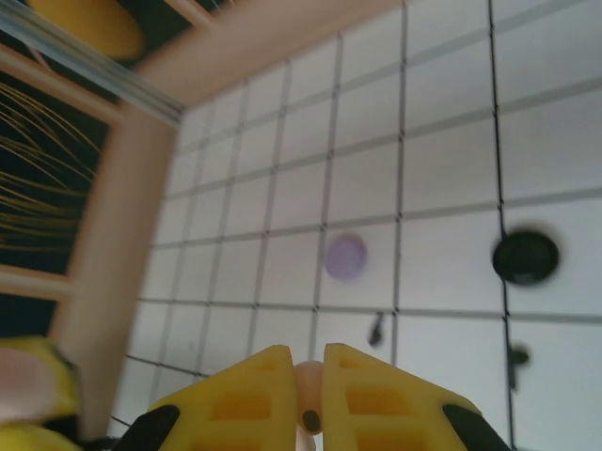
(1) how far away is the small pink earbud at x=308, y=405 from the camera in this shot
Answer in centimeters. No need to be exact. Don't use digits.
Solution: eight centimetres
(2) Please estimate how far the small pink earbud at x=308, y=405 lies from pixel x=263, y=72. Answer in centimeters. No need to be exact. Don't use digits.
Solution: sixty-five centimetres
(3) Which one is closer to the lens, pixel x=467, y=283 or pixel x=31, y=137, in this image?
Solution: pixel x=467, y=283
